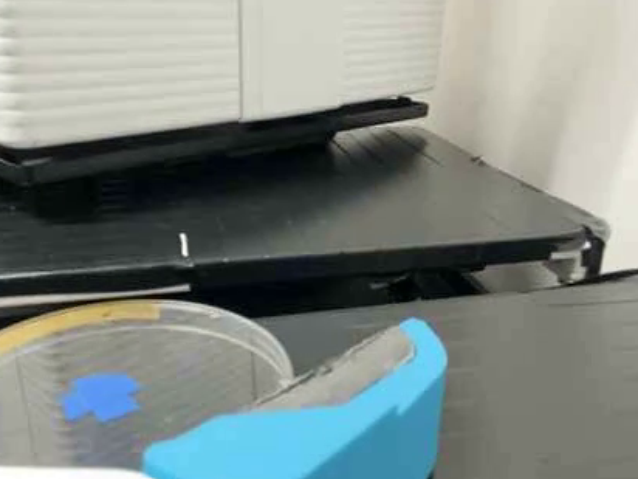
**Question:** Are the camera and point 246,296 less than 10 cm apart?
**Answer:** Nope

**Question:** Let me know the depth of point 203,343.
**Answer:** 16.8 cm

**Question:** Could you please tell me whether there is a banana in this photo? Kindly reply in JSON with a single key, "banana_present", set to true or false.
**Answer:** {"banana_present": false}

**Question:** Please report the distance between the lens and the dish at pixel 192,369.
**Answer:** 15.8 cm

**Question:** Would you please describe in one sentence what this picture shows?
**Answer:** A blue gripper finger with a grey pad is beside a clear round object marked with blue and yellowish patches, with dark surfaces and a white ribbed object behind.

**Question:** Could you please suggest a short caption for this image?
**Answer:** Blue gripper beside a clear round object

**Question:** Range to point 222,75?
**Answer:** 35.9 cm

